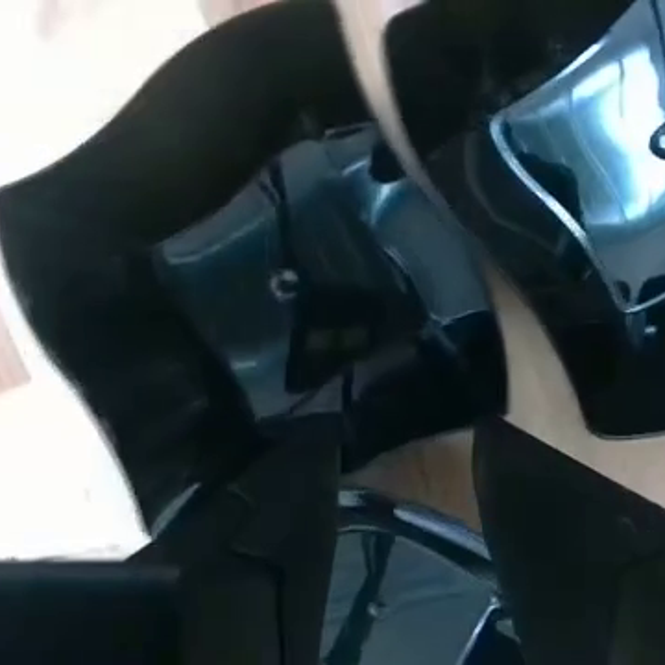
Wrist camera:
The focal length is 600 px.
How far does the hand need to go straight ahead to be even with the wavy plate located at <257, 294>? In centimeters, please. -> 3.9 centimeters
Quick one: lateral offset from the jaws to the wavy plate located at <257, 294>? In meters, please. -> Left by 0.031 meters
